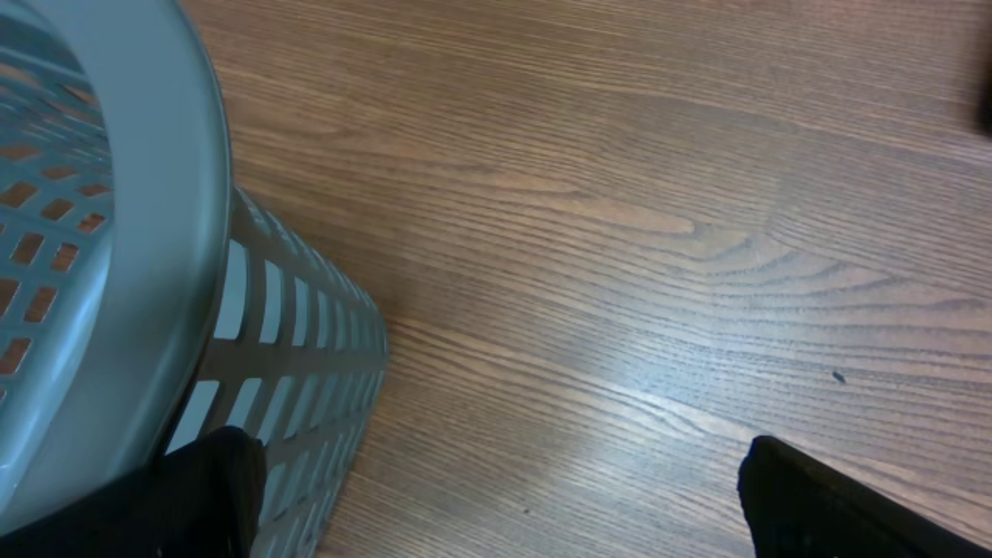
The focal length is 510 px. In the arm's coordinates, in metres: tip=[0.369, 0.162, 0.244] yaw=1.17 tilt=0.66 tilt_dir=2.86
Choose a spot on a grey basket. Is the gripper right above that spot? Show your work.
Grey basket: at (166, 292)
Going straight down, the gripper lands at: (529, 402)
Gap right in the picture: about -0.050 m
Gap up in the picture: about 0.028 m
Picture right, in the arm's axes = (cos(yaw), sin(yaw)) = (cos(1.17), sin(1.17)) = (0.390, 0.921)
Picture up, in the arm's axes = (-sin(yaw), cos(yaw)) = (-0.921, 0.390)
Move = gap right * picture right + gap up * picture up = -0.050 * (0.390, 0.921) + 0.028 * (-0.921, 0.390) = (-0.045, -0.035) m
New position = tip + move = (0.369, 0.162) + (-0.045, -0.035) = (0.324, 0.127) m
Length of the move = sqrt((-0.045)^2 + (-0.035)^2) = 0.057 m
Lined up (within 0.02 m)? 0.057 >= 0.02, so no
